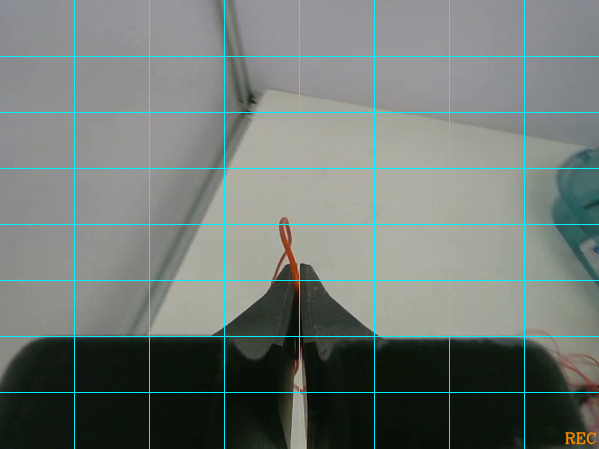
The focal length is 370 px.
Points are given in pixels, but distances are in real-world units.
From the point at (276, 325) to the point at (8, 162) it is three hundred sixty-eight millimetres.
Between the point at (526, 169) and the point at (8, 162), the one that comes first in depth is the point at (8, 162).
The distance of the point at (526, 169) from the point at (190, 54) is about five hundred eighty-nine millimetres.
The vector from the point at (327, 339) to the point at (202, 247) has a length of five hundred thirty-four millimetres.
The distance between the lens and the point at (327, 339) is seventy-five millimetres.
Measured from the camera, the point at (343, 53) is six hundred thirty-six millimetres away.
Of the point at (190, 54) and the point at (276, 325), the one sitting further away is the point at (190, 54).
